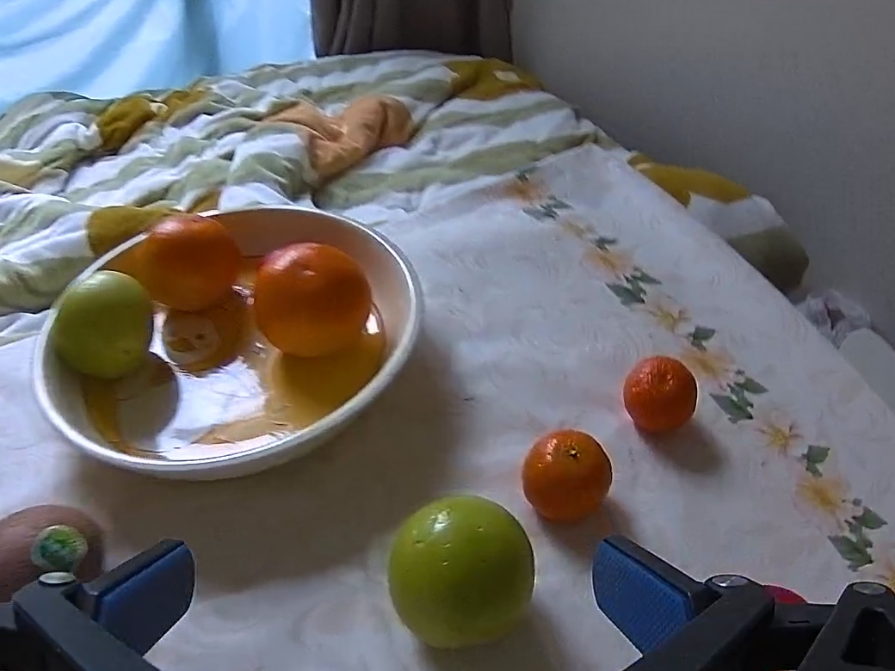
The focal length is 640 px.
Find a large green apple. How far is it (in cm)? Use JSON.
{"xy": [462, 572], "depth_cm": 19.8}
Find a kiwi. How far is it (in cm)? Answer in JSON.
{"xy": [46, 537], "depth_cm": 21.3}
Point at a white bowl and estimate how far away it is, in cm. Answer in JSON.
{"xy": [262, 230], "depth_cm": 37.2}
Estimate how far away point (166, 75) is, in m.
1.311
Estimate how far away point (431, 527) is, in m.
0.207
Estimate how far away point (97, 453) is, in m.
0.242
